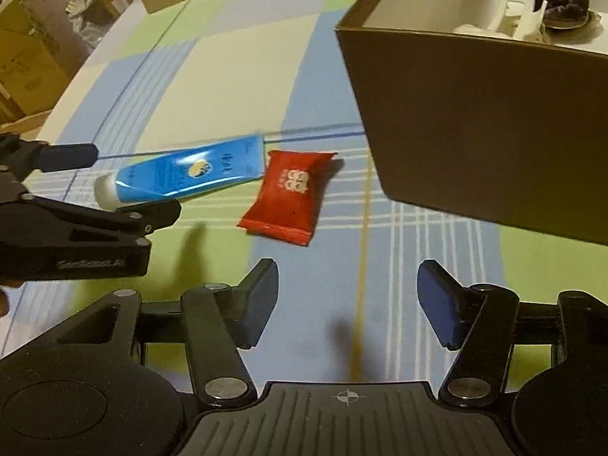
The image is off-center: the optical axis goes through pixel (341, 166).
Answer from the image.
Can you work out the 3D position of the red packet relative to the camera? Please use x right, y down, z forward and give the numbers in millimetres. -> (-35, 16, 246)
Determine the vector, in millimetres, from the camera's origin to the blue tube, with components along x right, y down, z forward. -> (-118, 3, 294)
